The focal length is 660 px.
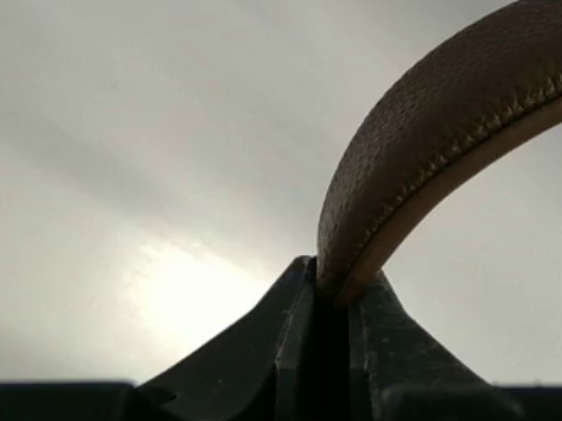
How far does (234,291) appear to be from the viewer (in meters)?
0.380

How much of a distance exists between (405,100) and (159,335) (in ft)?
0.888

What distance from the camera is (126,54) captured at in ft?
1.249

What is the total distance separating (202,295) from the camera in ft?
1.218

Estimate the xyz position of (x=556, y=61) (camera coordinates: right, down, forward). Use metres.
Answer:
(0.042, -0.023, 0.096)

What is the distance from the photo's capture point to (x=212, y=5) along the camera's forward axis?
1.352 ft

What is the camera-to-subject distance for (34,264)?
1.106 feet

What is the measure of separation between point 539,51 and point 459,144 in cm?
1.9

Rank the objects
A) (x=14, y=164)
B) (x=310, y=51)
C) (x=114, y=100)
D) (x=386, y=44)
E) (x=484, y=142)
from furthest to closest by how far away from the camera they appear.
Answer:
(x=386, y=44) > (x=310, y=51) > (x=114, y=100) > (x=14, y=164) > (x=484, y=142)

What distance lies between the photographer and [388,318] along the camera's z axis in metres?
0.103

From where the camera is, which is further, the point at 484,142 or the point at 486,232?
the point at 486,232

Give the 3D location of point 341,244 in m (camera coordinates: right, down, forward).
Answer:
(0.011, 0.006, 0.115)

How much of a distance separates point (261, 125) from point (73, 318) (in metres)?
0.155

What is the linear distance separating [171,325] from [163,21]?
175 mm

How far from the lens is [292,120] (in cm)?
42.1

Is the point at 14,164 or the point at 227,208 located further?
the point at 227,208

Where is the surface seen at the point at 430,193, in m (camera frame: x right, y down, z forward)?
(0.025, -0.003, 0.106)

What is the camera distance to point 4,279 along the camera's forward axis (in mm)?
330

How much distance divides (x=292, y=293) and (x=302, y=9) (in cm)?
35.7

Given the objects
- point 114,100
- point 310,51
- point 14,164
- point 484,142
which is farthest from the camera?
point 310,51

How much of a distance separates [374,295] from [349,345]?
0.016 metres

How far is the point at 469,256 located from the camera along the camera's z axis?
465 mm
